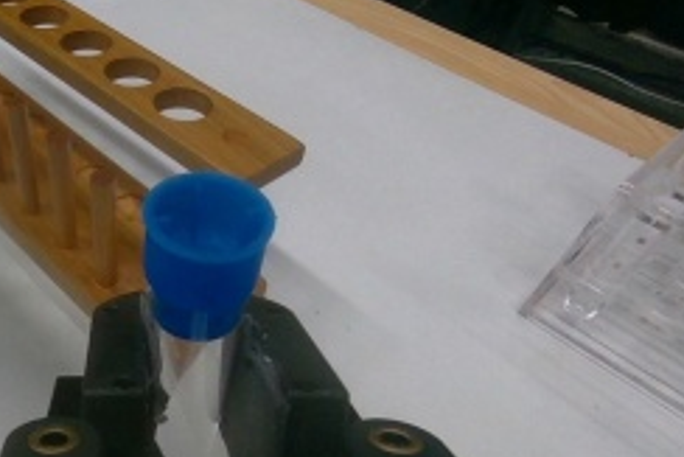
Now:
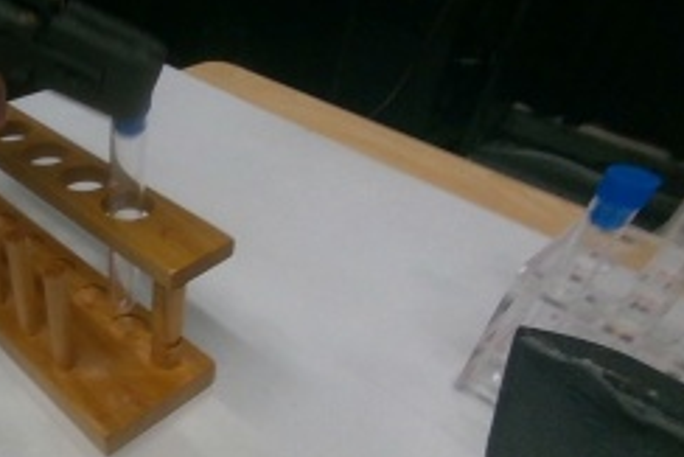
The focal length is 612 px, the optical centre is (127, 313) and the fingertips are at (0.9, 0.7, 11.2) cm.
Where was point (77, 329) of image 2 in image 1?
[117, 243]
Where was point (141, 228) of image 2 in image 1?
[200, 130]
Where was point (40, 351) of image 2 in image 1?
[79, 265]
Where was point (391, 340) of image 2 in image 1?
[450, 261]
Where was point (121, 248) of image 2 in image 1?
[178, 151]
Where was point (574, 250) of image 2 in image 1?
[683, 166]
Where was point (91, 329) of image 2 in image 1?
[131, 242]
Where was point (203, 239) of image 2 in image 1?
[272, 144]
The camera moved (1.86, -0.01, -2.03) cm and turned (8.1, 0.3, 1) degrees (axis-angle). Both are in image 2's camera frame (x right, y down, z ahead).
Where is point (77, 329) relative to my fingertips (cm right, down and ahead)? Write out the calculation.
Match in image 1: (117, 243)
Lens distortion: small
Without the rotation = (117, 243) rotated by (-8.1, -0.3, -1) degrees = (113, 330)
Parallax in x = 113 - 77 = 36 px
Pixels from centre = 113 - 127 = -14 px
Depth = (focal length * move right - pixels from centre * move ahead) / parallax = (612 * 1.86 - (-14) * (-2.03)) / 36 = (1138.32 - 28.42) / 36 = 1109.9 / 36 = 30.8 cm
Right of the camera = (x - centre x) * depth / focal length = (77 - 127) * 30.8 / 612 = -2.5 cm
Down from the camera = (y - centre y) * depth / focal length = (329 - 313) * 30.8 / 612 = 0.8 cm
From the fingertips = (right, down, depth) - fingertips = (-2.5, 0.8, 30.8) - (0.9, 0.7, 11.2) = (-3.4, 0.1, 19.6) cm
Between the fingers? no
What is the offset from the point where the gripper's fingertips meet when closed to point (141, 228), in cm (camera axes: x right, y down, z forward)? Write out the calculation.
Match in image 1: (200, 130)
Lens distortion: small
Without the rotation = (200, 130) rotated by (-8.1, -0.3, -1) degrees = (192, 220)
Parallax in x = 192 - 141 = 51 px
Pixels from centre = 192 - 127 = 65 px
Depth = (focal length * move right - pixels from centre * move ahead) / parallax = (612 * 1.86 - 65 * (-2.03)) / 51 = (1138.32 - (-131.95)) / 51 = 1270.27 / 51 = 24.9 cm
Right of the camera = (x - centre x) * depth / focal length = (141 - 127) * 24.9 / 612 = 0.6 cm
Down from the camera = (y - centre y) * depth / focal length = (228 - 313) * 24.9 / 612 = -3.5 cm
From the fingertips = (right, down, depth) - fingertips = (0.6, -3.5, 24.9) - (0.9, 0.7, 11.2) = (-0.3, -4.2, 13.7) cm
Between the fingers? no
